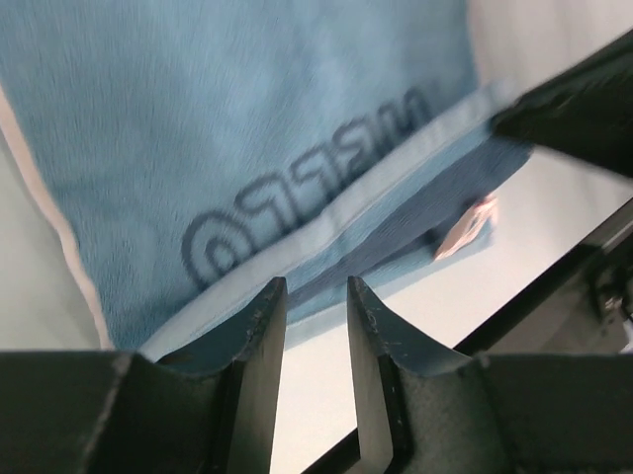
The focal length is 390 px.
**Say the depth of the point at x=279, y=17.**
about 18.5cm

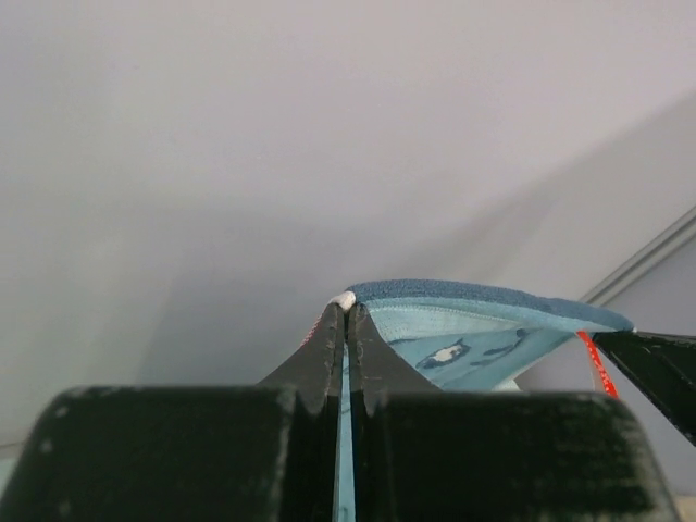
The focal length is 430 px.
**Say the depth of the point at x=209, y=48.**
about 20.1cm

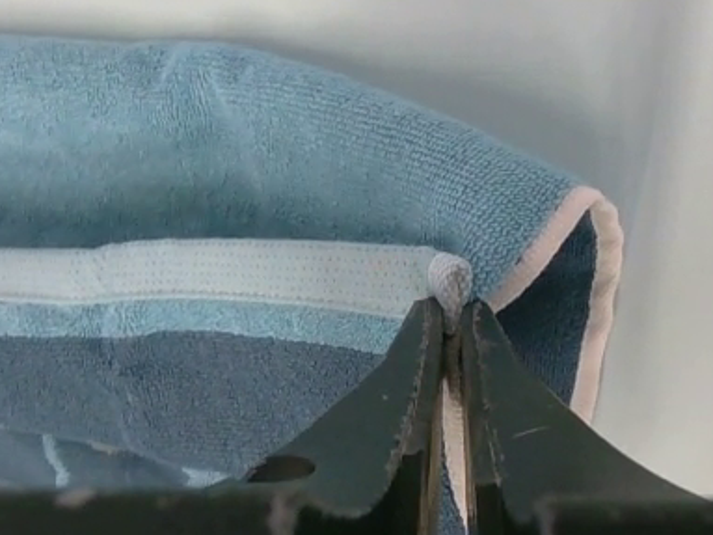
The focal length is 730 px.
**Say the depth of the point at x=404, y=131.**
about 20.1cm

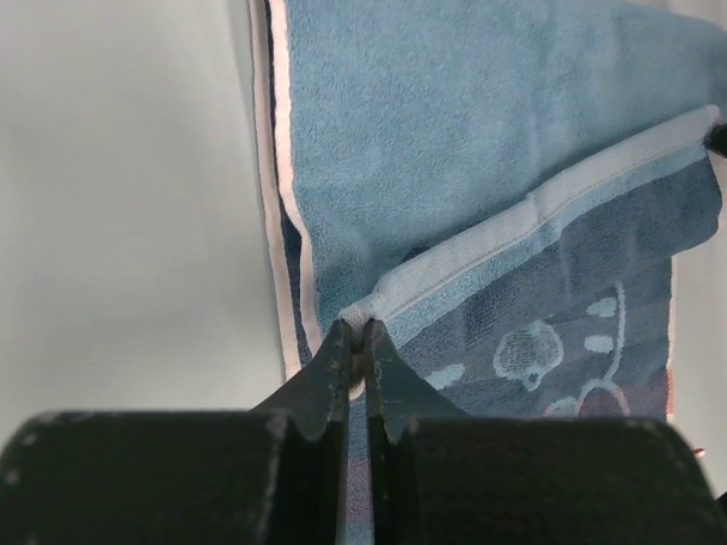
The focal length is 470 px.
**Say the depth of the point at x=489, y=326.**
about 20.4cm

